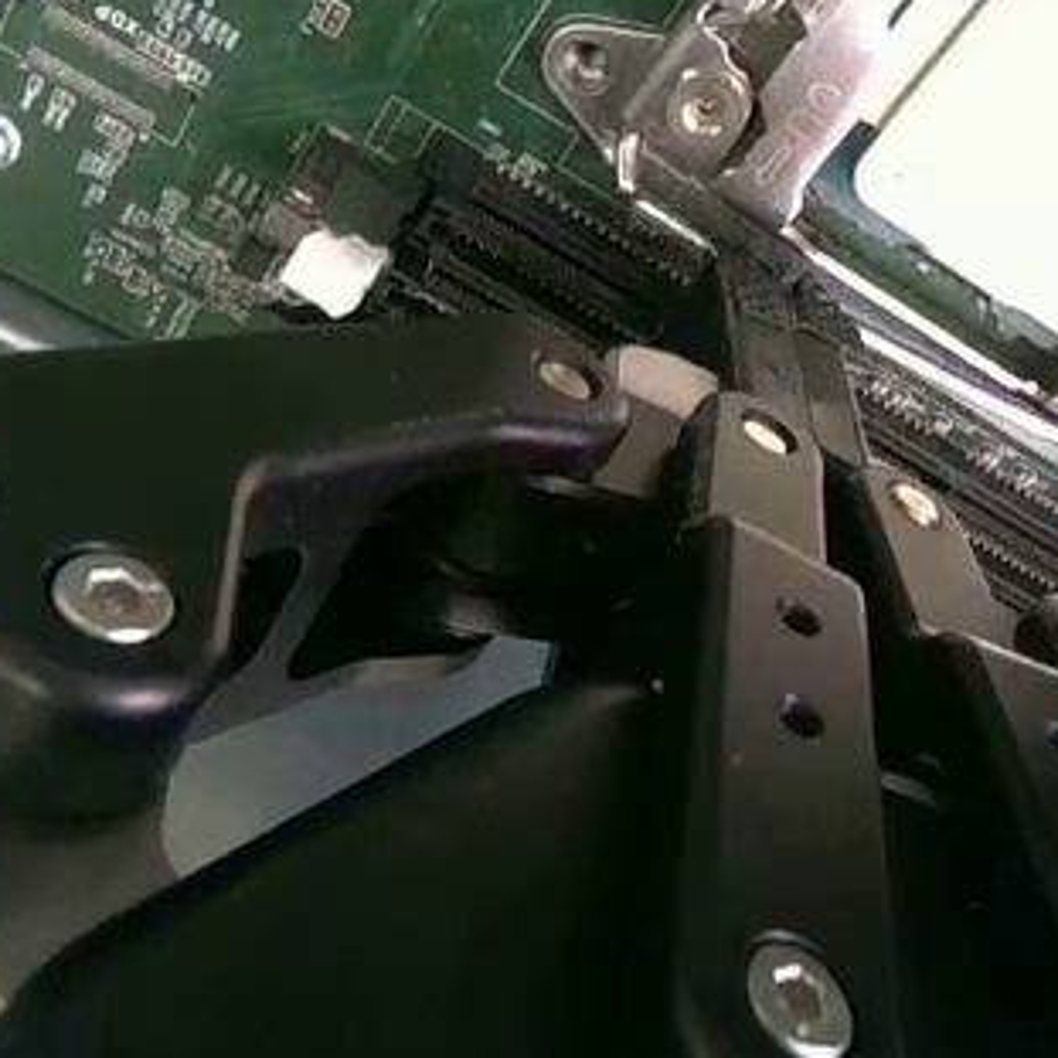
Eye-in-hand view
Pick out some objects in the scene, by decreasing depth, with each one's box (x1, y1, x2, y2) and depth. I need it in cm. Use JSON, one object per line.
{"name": "silver screw", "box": [558, 41, 612, 99], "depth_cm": 14.7}
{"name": "silver screw", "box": [51, 551, 177, 646], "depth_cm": 7.0}

